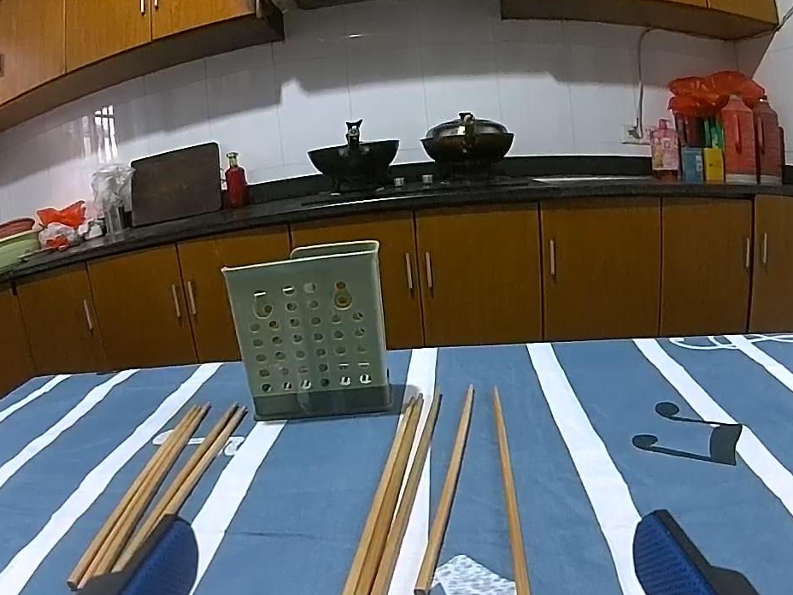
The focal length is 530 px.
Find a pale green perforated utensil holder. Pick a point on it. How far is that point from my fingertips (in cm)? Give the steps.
Where the fingertips would meet: pixel (423, 518), depth ≈ 12.9 cm
Pale green perforated utensil holder: pixel (308, 312), depth ≈ 43.4 cm
Forward = object depth − fingertip depth = 43.4 − 12.9 = 30.5 cm
Right of the fingertips ≈ -9.4 cm
Down from the fingertips ≈ -8.8 cm
Straight-line distance = √(forward² + right² + down²) = √(30.5² + (-9.4)² + (-8.8)²) = 33.1 cm
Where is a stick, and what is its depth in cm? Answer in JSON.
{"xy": [461, 438], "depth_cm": 40.2}
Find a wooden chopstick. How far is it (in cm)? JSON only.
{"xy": [508, 478], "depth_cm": 34.8}
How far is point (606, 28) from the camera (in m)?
1.77
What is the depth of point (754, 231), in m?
1.52
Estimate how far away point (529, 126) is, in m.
1.93
